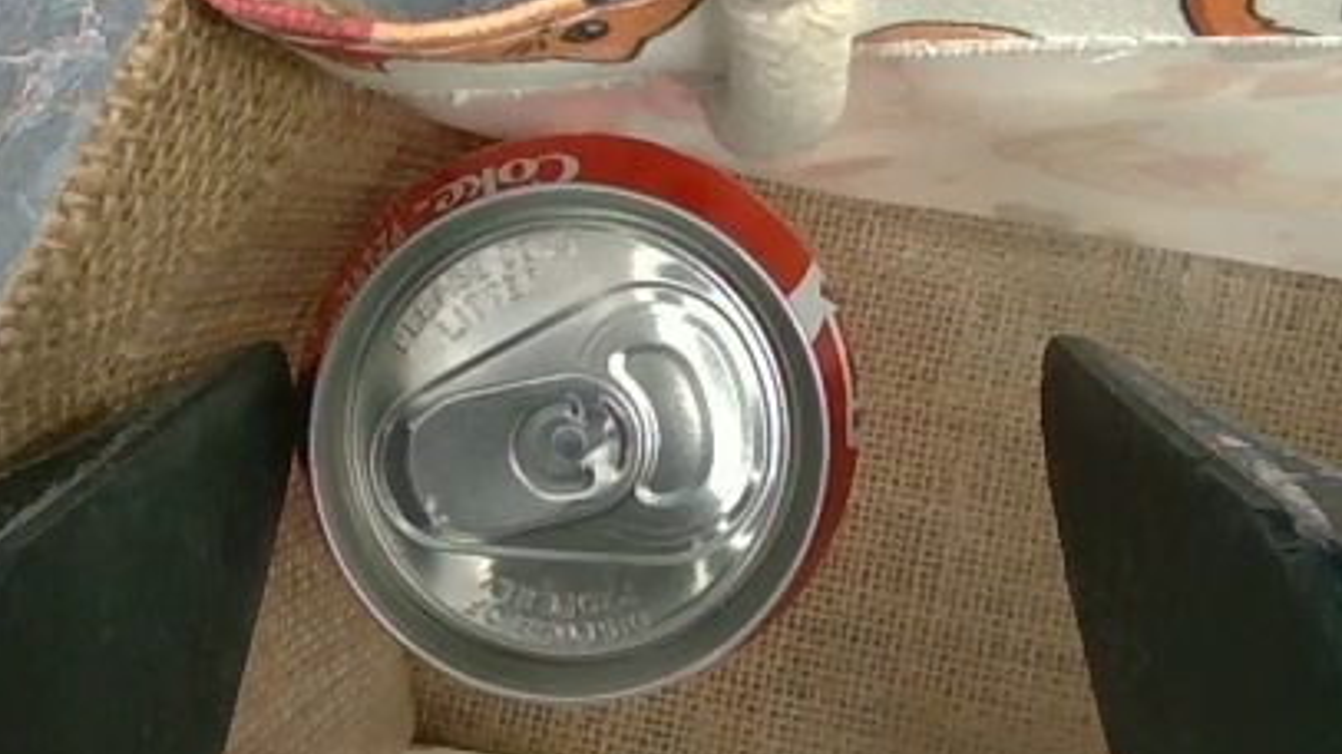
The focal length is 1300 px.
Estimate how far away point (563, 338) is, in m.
0.14
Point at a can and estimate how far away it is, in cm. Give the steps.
Position in the image: (583, 385)
Edge pixels: (580, 137), (580, 699)
Apparent size = 699 - 137 = 562 px
Physical size: about 6.0 cm
Depth = focal length * physical size / apparent size = 1300 * 6.0 / 562 = 13.9 cm
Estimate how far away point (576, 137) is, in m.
0.14
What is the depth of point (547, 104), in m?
0.13
